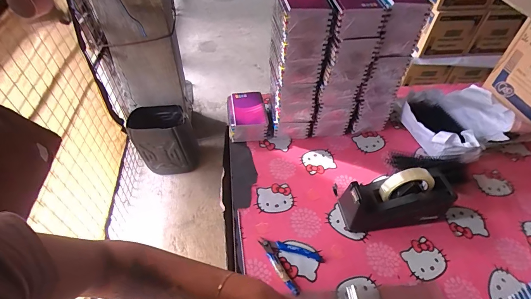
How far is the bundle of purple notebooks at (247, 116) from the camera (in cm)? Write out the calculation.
Edge pixels: (247, 92), (247, 141)
Physical size ~ 13.0 cm
Size in the image = 141 - 92 = 49 px
Focal length ~ 310 px
Distance = focal length * physical size / size in the image = 310 * 13.0 / 49 = 82.2 cm
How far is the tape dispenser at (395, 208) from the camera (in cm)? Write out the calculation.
Edge pixels: (340, 213), (452, 188)
Physical size ~ 22.9 cm
Size in the image = sqrt((452 - 340)**2 + (213 - 188)**2) = 115 px
Distance = focal length * physical size / size in the image = 310 * 22.9 / 115 = 61.7 cm
